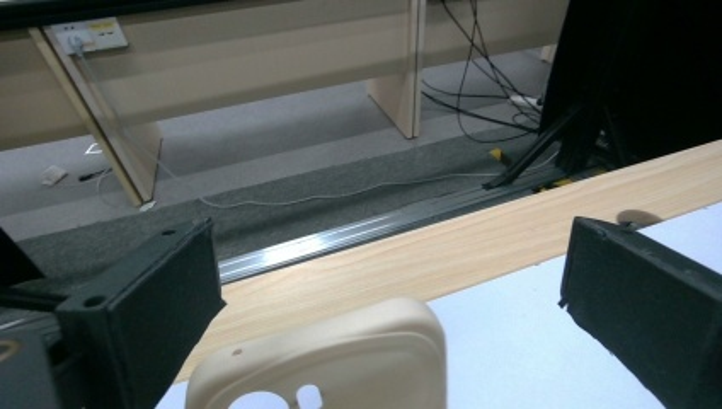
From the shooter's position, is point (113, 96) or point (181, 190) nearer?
point (113, 96)

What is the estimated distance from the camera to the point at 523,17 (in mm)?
1543

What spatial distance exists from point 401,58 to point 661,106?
897 mm

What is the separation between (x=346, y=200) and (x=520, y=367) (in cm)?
121.5

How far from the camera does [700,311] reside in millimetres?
61

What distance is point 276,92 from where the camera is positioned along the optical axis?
144.5 cm

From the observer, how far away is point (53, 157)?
1835 mm

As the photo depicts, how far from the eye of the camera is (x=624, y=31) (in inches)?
42.26

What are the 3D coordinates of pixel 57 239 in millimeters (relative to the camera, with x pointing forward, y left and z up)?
(1396, 1156, -133)

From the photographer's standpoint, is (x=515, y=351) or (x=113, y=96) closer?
(x=515, y=351)

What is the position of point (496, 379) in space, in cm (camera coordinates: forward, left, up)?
(26.0, -9.7, -12.4)

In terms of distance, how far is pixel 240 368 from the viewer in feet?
0.345

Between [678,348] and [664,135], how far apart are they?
138.9 centimetres

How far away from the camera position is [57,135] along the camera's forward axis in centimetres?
128.4

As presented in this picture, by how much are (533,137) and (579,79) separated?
0.491 meters

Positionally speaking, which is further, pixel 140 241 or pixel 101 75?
pixel 140 241

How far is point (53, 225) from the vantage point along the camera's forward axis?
1461 mm
